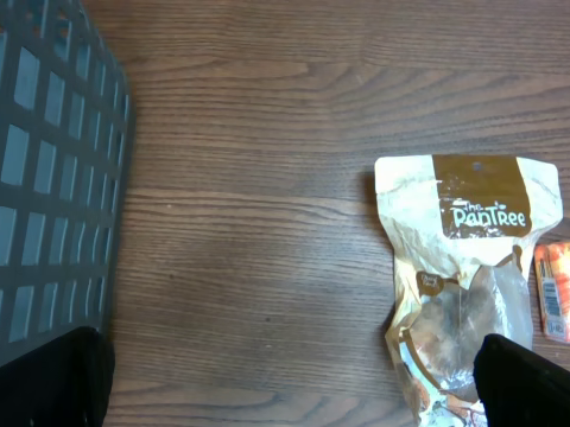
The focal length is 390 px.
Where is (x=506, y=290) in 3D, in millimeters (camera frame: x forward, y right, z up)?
(268, 156, -54)

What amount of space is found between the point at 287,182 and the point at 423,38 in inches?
7.09

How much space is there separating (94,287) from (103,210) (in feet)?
0.184

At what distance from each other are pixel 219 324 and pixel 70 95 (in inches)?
7.91

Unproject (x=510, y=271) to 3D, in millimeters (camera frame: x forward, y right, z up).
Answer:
(267, 158, -40)

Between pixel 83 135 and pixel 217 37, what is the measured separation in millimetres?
174

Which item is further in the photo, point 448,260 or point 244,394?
point 244,394

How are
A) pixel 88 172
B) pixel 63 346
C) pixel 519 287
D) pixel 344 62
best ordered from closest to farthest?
1. pixel 63 346
2. pixel 88 172
3. pixel 519 287
4. pixel 344 62

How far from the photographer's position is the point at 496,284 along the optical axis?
0.878 ft

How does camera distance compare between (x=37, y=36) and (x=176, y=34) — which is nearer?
(x=37, y=36)

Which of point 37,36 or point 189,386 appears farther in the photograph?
point 189,386

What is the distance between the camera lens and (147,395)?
1.040ft

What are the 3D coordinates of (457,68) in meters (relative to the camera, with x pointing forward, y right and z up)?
(0.341, 0.154, 0.130)

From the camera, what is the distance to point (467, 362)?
0.267 meters

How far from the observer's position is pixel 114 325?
0.324 meters

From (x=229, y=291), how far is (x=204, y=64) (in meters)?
0.204

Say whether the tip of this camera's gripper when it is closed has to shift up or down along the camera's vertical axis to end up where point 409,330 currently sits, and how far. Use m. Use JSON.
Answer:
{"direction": "down", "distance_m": 0.053}

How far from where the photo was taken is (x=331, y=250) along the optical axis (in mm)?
325

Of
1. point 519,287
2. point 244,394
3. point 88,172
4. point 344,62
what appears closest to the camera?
point 88,172

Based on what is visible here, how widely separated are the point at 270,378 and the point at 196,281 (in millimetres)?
101

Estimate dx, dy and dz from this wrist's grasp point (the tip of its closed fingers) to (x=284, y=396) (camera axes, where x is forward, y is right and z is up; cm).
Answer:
(21.7, -0.1, -11.5)

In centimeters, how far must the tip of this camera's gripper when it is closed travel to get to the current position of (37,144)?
16.9

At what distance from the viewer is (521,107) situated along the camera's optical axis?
0.334 m

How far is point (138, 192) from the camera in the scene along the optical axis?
1.107 ft

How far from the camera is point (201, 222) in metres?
0.333

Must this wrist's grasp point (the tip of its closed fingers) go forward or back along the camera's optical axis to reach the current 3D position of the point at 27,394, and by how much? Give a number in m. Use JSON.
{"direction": "back", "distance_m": 0.024}

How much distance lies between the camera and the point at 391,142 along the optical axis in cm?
33.4
